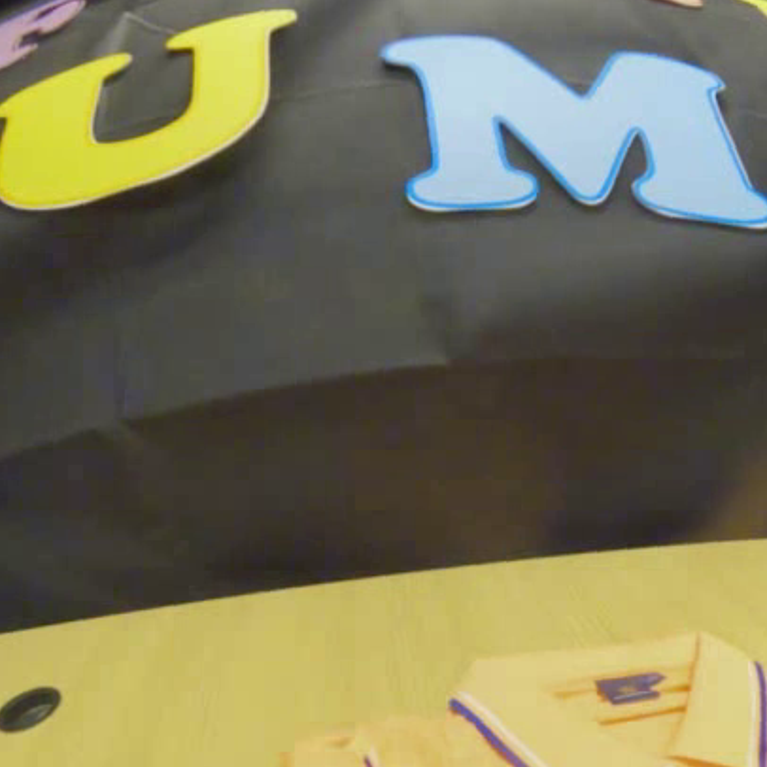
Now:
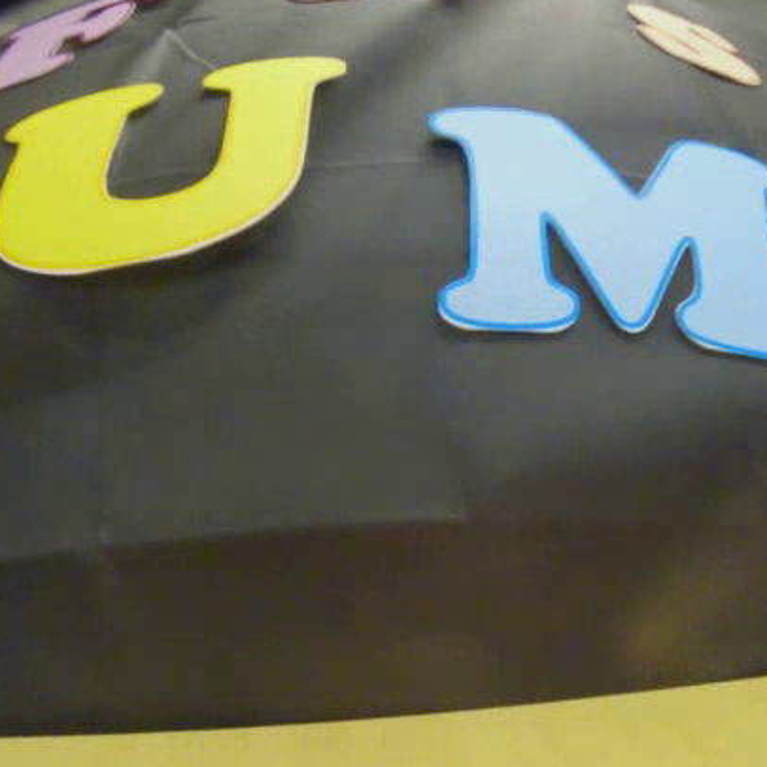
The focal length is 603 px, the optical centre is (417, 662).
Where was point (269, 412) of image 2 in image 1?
[257, 295]
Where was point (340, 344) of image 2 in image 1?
[319, 230]
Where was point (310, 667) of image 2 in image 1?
[319, 535]
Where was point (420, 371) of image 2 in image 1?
[396, 247]
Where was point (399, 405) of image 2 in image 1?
[382, 276]
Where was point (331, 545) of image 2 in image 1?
[328, 410]
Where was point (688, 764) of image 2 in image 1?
[719, 609]
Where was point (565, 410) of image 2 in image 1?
[549, 270]
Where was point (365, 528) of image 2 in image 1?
[361, 391]
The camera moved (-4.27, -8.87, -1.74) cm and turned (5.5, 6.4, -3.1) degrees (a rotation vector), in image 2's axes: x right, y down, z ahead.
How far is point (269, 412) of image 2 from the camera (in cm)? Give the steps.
Same point in image 1: (257, 295)
Lens distortion: too large to triangulate
Depth ≈ 44.1 cm
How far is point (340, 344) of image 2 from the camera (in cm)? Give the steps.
Same point in image 1: (319, 230)
Lens distortion: too large to triangulate
Depth ≈ 42.6 cm
